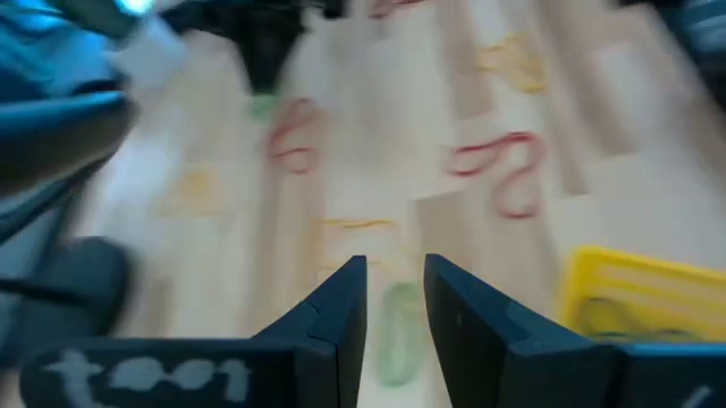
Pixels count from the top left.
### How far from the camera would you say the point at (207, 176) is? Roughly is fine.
449 mm.

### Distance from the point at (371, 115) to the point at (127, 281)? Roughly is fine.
328 mm.

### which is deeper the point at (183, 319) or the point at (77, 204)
The point at (77, 204).

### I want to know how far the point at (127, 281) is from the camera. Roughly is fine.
407 mm.

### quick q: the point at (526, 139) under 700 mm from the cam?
Yes.

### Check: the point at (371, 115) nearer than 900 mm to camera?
Yes.

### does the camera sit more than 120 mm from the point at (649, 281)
Yes.

